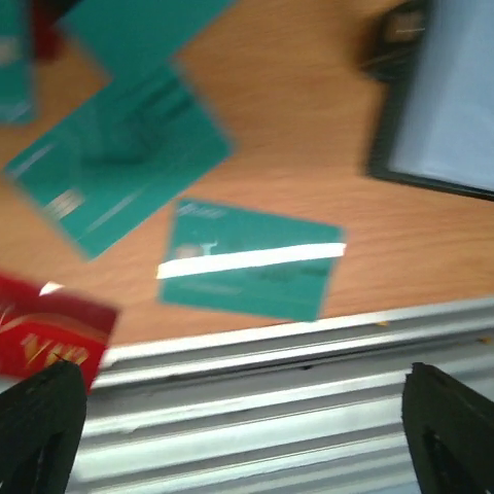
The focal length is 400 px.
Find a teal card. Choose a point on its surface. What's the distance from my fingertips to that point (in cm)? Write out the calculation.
Where the fingertips would meet: pixel (243, 386), depth ≈ 9.5 cm
Teal card: pixel (249, 270), depth ≈ 20.0 cm
Ahead = object depth - fingertip depth = 20.0 - 9.5 = 10.5 cm
Right of the fingertips ≈ 0.4 cm
Down from the fingertips ≈ -2.1 cm
Distance = √(ahead² + right² + down²) = √(10.5² + 0.4² + (-2.1)²) = 10.7 cm
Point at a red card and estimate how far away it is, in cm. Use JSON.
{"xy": [12, 331], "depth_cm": 18.8}
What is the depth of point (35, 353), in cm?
19.3
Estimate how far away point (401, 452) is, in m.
0.254
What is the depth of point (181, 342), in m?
0.207
